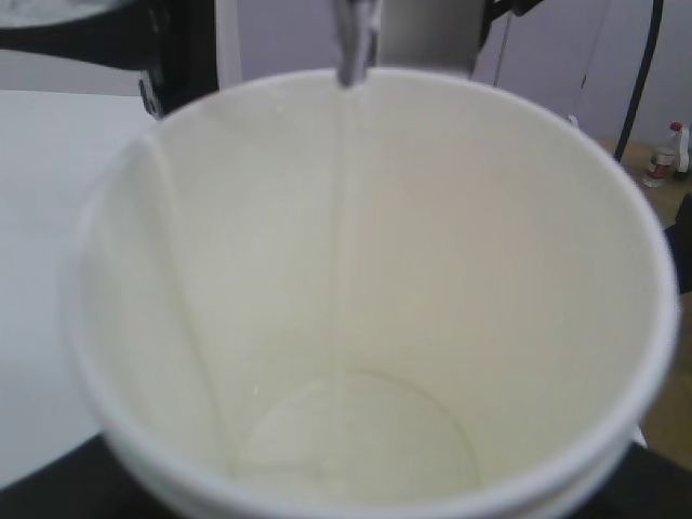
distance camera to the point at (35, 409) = 9.8 inches
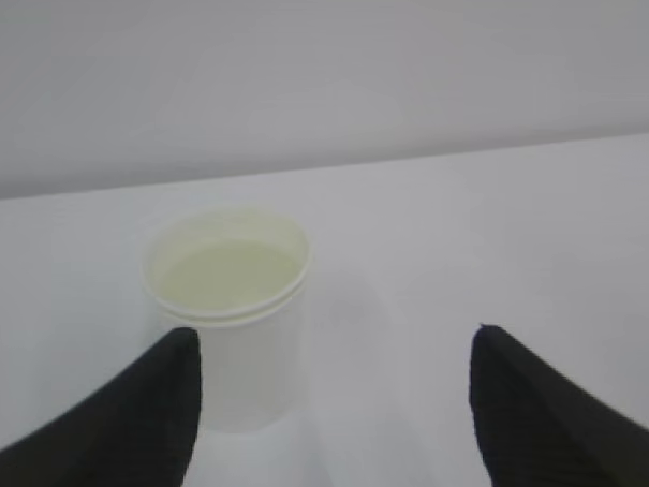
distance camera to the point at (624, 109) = 20.7 inches
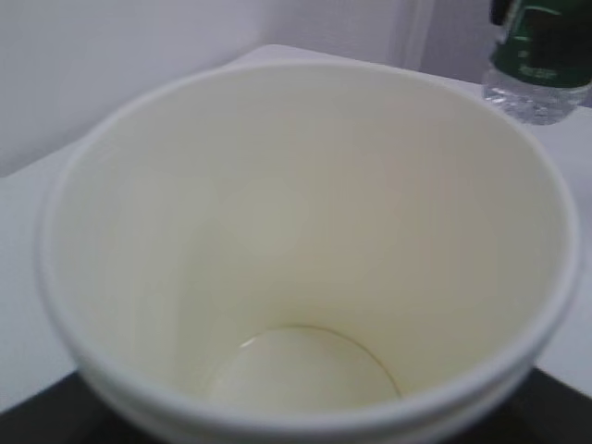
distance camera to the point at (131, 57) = 19.2 inches
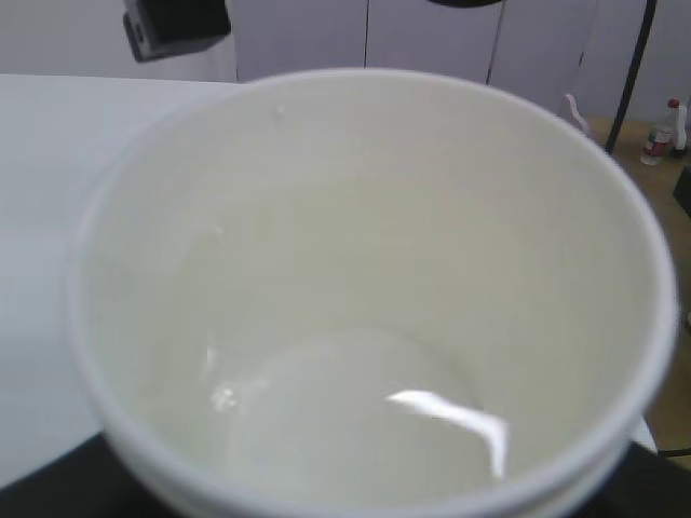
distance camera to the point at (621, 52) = 52.5 inches
